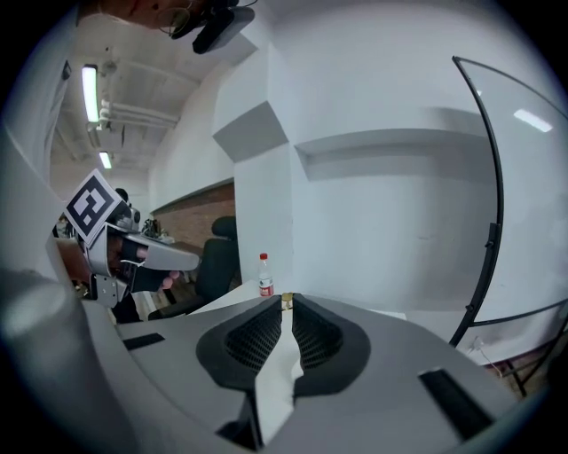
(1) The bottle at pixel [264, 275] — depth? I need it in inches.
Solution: 21.2in
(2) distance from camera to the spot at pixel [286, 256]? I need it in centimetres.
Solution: 62.0cm
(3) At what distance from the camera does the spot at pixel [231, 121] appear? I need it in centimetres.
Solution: 53.3cm
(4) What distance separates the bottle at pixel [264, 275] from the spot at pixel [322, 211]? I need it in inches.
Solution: 16.5in
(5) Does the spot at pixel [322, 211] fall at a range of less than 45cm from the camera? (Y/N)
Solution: N
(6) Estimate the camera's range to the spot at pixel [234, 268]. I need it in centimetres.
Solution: 91.6cm
